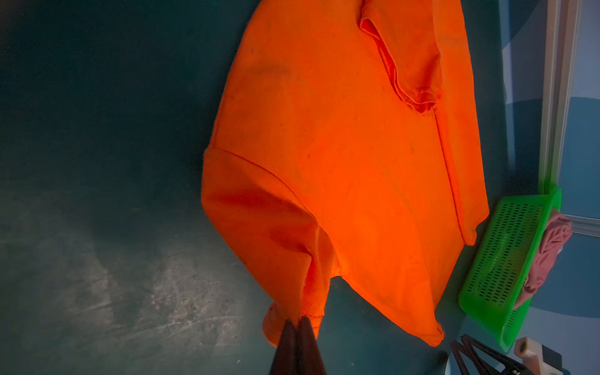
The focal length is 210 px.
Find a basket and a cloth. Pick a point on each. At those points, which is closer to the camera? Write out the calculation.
Basket: pixel (494, 282), depth ≈ 47.8 cm
Cloth: pixel (344, 186), depth ≈ 21.8 cm
Depths: 21.8 < 47.8
Closer: cloth
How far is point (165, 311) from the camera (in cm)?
14.8
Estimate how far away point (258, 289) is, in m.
0.19
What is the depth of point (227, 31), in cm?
13.6
